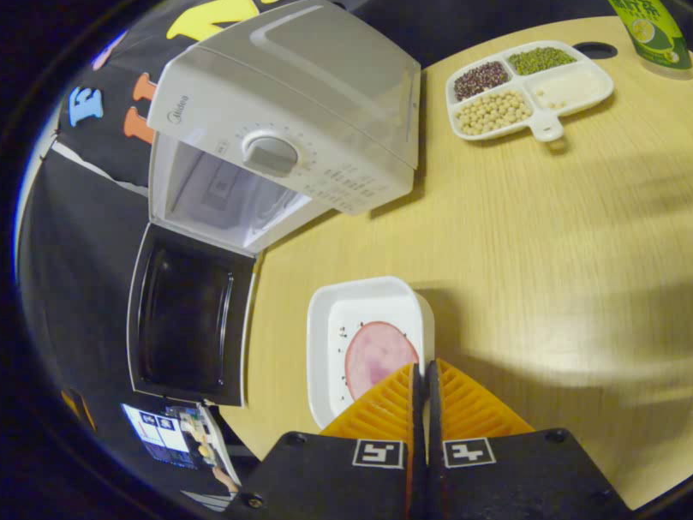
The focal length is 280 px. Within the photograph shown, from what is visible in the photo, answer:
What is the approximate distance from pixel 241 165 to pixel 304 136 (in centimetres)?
7.2

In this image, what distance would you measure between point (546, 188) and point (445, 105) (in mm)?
189

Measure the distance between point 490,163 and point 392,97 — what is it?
12.9cm

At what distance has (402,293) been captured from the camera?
0.178 metres

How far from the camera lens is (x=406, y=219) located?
24.5 centimetres

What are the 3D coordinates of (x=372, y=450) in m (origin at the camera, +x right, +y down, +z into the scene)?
(0.003, 0.065, 0.064)

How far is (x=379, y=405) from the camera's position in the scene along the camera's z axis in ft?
0.337

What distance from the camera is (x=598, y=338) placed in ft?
0.304

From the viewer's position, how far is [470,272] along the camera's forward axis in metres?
0.175

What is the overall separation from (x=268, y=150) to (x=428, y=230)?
0.148 meters

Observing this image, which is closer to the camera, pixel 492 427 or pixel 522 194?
pixel 492 427

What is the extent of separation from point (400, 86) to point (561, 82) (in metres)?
0.173

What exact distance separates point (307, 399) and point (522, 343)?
263mm

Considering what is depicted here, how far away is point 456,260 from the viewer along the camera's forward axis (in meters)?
0.188

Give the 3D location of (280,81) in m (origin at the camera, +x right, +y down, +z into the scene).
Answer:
(-0.054, -0.132, 0.144)

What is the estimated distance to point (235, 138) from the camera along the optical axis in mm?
177

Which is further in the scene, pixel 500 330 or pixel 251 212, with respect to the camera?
pixel 251 212

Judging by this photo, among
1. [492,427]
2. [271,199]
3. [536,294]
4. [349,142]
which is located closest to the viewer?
[492,427]

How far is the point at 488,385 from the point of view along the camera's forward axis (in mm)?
137

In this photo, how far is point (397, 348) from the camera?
169 millimetres

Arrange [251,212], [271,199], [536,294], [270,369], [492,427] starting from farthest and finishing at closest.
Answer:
[251,212] > [271,199] > [270,369] > [536,294] > [492,427]

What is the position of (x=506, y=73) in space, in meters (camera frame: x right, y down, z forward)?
(0.143, -0.219, 0.179)
